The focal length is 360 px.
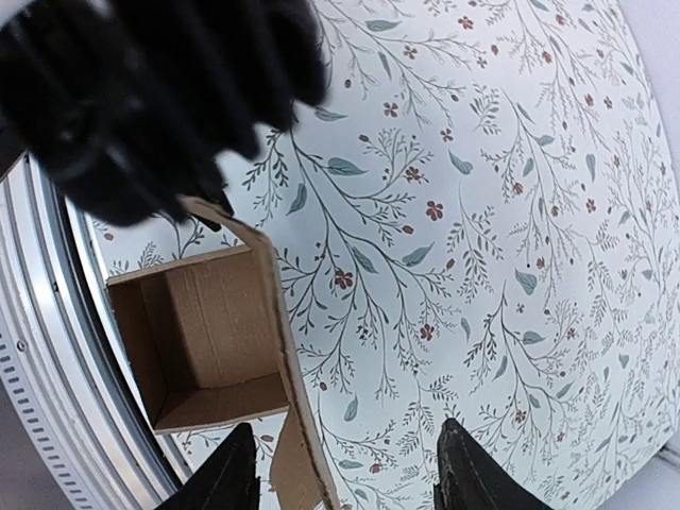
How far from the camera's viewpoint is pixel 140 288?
25.4 centimetres

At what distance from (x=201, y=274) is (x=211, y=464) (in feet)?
0.69

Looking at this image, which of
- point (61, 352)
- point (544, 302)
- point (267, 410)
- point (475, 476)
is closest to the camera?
point (475, 476)

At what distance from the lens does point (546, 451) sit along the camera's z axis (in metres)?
0.35

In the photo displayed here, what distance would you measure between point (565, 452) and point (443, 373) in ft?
0.81

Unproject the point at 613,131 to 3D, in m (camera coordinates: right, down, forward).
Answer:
(0.332, -0.149, 0.339)

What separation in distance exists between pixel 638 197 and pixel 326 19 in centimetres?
42.2

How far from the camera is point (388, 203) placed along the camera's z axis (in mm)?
291

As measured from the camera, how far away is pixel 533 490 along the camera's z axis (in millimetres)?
349

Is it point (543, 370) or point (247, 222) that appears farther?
point (543, 370)

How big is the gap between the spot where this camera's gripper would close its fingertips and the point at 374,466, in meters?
0.26

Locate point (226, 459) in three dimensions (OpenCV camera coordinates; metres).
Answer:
(-0.026, 0.047, 0.071)

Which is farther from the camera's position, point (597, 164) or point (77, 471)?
point (597, 164)

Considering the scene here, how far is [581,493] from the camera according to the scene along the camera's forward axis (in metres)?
0.37

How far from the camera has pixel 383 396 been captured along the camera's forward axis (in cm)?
30.1

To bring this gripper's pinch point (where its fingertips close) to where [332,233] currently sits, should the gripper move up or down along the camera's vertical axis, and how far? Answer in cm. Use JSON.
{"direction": "up", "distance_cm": 6.8}

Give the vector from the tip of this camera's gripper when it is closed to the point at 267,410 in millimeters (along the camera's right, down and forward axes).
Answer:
(-51, 53, 131)

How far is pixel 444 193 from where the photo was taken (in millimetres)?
300

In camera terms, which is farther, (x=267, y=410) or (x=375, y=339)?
(x=375, y=339)

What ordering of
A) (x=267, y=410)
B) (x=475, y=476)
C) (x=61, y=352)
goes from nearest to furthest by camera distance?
(x=475, y=476)
(x=267, y=410)
(x=61, y=352)

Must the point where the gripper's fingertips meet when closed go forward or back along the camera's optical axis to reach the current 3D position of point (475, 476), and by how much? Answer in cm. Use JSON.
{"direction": "back", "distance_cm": 3.0}

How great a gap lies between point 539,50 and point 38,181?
513mm

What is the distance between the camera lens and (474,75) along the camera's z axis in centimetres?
30.0

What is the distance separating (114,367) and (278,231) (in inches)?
7.60

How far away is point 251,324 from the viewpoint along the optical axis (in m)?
0.27

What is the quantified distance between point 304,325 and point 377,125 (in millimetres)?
173

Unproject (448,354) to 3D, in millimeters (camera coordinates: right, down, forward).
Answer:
(97, 92, 310)
